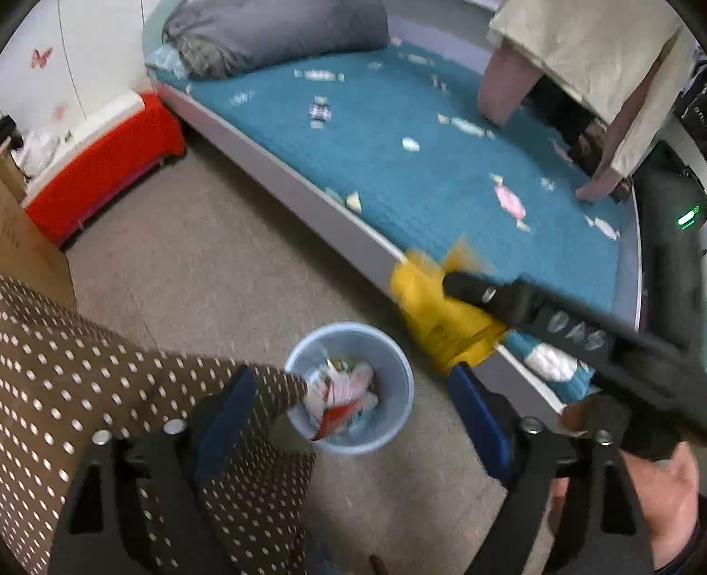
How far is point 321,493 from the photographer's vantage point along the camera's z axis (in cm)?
60.7

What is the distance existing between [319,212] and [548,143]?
872mm

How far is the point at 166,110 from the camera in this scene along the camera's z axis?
831 millimetres

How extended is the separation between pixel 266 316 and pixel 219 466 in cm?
77.6

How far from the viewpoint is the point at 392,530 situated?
571mm

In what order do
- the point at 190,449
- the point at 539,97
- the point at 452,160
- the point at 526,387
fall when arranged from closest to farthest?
the point at 190,449, the point at 526,387, the point at 452,160, the point at 539,97

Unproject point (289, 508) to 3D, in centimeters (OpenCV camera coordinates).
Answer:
(-4.7, 16.4, 15.9)

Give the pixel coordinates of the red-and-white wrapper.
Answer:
(338, 406)

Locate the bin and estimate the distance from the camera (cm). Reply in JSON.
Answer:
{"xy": [398, 376], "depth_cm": 56.7}

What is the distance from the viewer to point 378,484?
2.081ft

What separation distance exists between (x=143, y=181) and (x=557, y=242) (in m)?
1.584

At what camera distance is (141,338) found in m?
0.720

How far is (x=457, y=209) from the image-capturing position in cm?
49.6

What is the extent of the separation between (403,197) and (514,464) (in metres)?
0.486

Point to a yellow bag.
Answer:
(435, 316)

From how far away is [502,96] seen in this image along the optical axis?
0.572 m

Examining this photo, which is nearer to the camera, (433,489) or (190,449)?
(190,449)

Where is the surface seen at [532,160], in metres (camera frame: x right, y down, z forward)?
(0.526, -0.375, 0.651)

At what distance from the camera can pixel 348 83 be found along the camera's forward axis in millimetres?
727

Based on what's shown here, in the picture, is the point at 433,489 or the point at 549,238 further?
the point at 433,489
